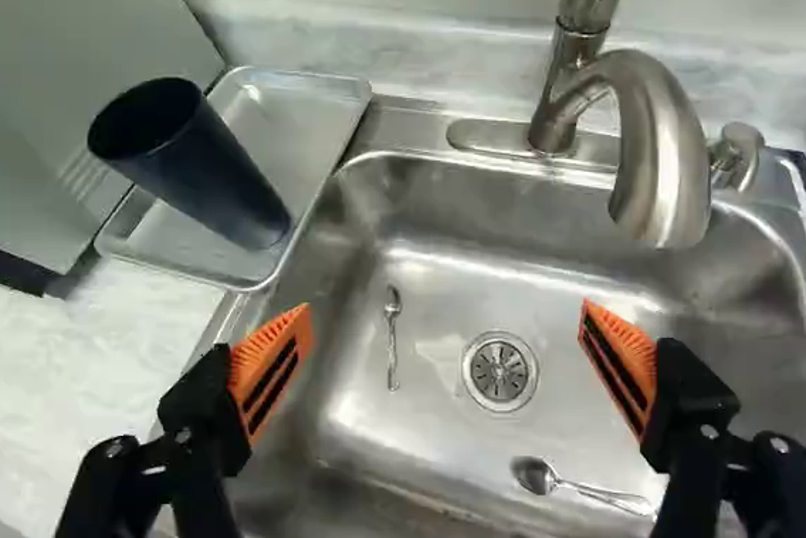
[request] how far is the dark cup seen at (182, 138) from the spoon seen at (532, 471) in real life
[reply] Somewhere around 0.535 m.
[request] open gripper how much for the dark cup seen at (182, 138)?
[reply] Somewhere near 0.081 m.
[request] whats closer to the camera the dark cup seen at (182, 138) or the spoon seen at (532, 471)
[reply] Should be the dark cup.
